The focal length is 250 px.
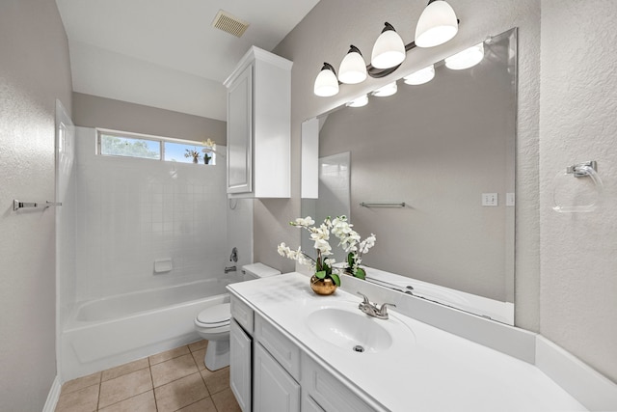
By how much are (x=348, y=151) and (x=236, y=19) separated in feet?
4.55

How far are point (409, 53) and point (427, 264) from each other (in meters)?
1.00

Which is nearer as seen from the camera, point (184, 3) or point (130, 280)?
point (184, 3)

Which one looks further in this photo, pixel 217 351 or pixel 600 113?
pixel 217 351

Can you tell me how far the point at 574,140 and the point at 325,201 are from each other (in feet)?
3.88

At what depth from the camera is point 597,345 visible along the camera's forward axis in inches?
24.2

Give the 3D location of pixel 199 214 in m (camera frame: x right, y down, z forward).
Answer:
(-1.47, 0.12, 3.33)

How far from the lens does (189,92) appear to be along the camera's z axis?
2.88m

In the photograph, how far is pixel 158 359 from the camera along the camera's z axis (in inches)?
86.0

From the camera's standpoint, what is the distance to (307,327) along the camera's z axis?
3.47 feet

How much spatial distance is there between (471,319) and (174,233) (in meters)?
3.22

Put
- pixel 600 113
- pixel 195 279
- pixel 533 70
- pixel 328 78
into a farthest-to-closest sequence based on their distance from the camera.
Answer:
1. pixel 195 279
2. pixel 328 78
3. pixel 533 70
4. pixel 600 113

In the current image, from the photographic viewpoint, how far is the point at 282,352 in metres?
1.09

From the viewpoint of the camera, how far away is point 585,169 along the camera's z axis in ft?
2.06

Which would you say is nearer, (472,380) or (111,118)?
(472,380)

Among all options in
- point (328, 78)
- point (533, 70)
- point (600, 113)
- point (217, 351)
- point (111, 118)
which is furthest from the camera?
point (111, 118)

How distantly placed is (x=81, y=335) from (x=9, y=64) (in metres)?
1.94

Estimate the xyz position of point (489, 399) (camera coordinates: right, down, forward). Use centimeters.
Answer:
(47, 50, 65)

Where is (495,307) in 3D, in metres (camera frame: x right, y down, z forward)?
(0.68, 0.37, 0.90)

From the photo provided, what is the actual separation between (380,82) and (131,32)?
81.8 inches

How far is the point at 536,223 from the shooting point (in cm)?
80

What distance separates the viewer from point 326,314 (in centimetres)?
126

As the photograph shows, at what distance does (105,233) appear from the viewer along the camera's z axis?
2754 mm
